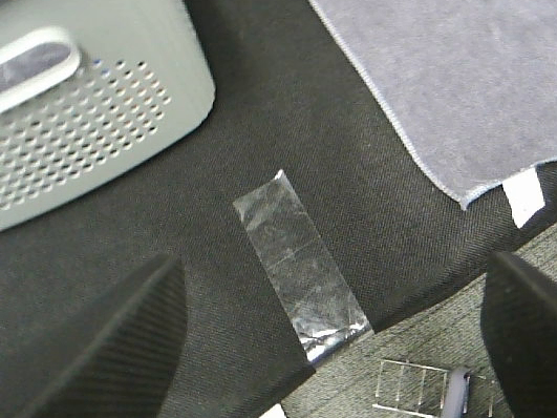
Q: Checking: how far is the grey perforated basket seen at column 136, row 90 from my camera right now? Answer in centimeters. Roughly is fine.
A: It's roughly 34 centimeters from the lens.
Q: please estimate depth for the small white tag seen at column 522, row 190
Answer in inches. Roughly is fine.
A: 14 inches or so.
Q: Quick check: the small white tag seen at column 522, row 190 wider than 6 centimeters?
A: no
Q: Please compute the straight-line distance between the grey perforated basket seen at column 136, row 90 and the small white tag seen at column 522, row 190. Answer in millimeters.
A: I'd say 273 millimeters.
